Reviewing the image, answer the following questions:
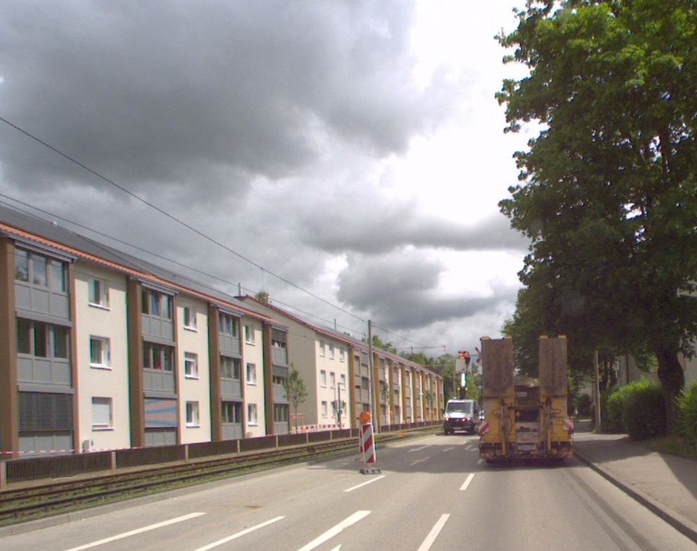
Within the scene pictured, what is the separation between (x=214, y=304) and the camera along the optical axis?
3980 centimetres

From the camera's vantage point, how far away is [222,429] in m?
38.4

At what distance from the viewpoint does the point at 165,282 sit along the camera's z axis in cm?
3717

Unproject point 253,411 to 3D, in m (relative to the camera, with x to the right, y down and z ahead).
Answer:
(-5.91, 8.98, 43.68)

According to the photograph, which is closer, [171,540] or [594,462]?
[171,540]

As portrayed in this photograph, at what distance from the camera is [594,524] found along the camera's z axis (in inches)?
290

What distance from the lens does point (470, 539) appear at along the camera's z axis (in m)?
6.91

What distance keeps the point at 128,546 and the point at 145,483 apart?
409 inches

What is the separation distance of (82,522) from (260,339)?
35537mm

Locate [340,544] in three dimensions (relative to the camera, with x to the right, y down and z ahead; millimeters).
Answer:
(-95, 3087, 7210)

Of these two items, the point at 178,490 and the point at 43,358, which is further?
the point at 43,358

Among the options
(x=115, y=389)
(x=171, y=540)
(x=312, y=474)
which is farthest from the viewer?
(x=115, y=389)

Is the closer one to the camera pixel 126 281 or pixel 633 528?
pixel 633 528

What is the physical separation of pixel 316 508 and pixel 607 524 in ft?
16.1

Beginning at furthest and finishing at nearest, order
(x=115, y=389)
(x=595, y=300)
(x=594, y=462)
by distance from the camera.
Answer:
(x=115, y=389) → (x=595, y=300) → (x=594, y=462)

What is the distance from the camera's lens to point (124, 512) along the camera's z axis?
36.2 feet

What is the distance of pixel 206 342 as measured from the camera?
38661 mm

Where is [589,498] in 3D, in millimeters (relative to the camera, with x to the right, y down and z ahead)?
(4087, 3684, 9778)

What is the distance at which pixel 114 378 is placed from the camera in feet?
103

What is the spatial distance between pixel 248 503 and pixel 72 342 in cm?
1937

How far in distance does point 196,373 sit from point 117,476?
1746cm

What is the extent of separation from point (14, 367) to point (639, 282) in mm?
21854

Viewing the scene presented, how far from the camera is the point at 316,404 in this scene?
2129 inches
